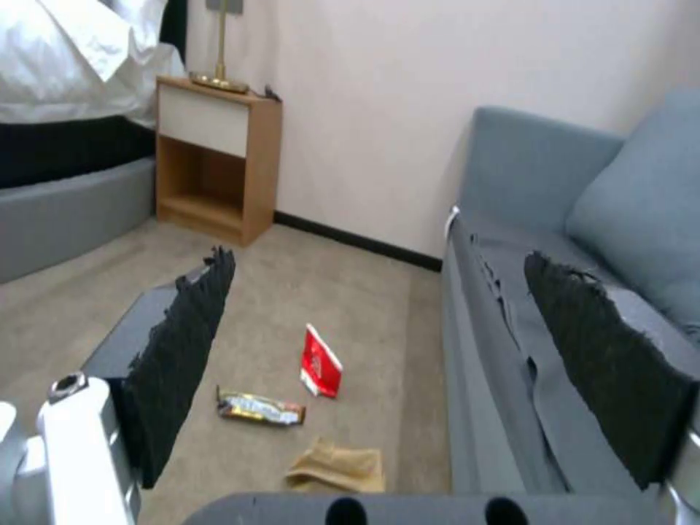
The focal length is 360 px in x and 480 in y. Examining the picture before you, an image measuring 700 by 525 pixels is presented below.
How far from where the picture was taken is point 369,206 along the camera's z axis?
1654 millimetres

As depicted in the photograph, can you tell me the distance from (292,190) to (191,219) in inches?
18.35

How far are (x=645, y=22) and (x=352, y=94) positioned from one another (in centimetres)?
110.9

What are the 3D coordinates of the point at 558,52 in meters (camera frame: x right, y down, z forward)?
(0.801, -0.613, 1.376)

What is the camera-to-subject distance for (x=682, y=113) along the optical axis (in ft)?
3.271

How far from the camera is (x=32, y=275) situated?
1.001m

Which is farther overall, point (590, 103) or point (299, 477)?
point (590, 103)

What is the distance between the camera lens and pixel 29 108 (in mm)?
937

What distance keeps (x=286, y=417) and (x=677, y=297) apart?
86.4 centimetres

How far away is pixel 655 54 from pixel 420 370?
1.261 metres

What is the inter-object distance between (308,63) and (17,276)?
1173mm

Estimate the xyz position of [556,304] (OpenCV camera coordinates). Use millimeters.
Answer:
(63, 10, 109)

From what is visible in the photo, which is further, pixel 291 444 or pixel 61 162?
pixel 61 162

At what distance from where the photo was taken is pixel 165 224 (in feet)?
4.811

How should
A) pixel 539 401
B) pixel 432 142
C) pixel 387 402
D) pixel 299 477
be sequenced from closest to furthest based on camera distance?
pixel 539 401 < pixel 299 477 < pixel 387 402 < pixel 432 142

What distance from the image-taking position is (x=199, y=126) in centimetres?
135.3

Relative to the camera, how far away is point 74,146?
1097 millimetres

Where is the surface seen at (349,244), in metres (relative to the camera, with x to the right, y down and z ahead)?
(-0.011, -0.065, 1.707)

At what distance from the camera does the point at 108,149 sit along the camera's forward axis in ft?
4.020

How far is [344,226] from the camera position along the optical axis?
1.694 m

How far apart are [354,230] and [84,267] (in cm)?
103.9

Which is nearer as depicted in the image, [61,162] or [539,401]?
[539,401]

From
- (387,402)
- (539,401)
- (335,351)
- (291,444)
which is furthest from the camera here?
(335,351)
